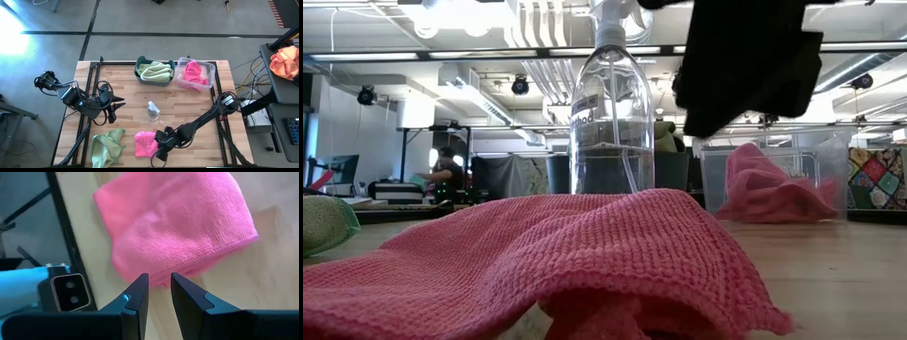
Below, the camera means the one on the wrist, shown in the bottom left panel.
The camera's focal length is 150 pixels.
How far forward must the end effector still travel before its fingertips draw even with the bright pink towel at <177, 227>, in cm?
=> 4.6 cm
quick check: the bright pink towel at <177, 227> left or right of the tool tip
=> Right
